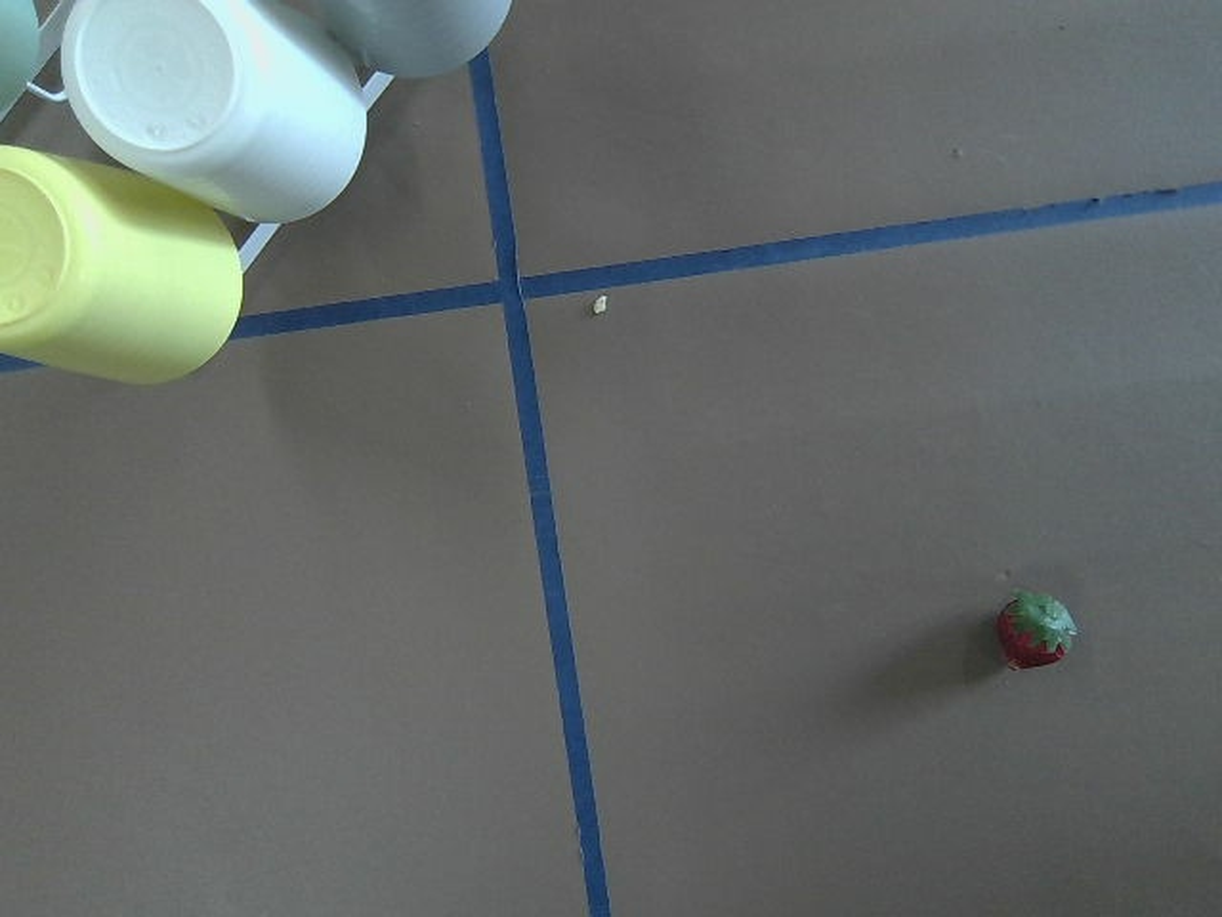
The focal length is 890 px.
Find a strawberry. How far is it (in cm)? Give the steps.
Position in the image: (1037, 631)
Edge pixels: (1024, 591), (1048, 663)
Span in the image = sqrt((1048 - 1024)^2 + (663 - 591)^2) = 76 px
Real span: about 3.2 cm
Distance = focal length * real span / span in the image = 890 * 3.2 / 76 = 37.5 cm
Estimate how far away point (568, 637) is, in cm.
40.9
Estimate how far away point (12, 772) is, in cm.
41.4
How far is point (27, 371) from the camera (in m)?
0.40
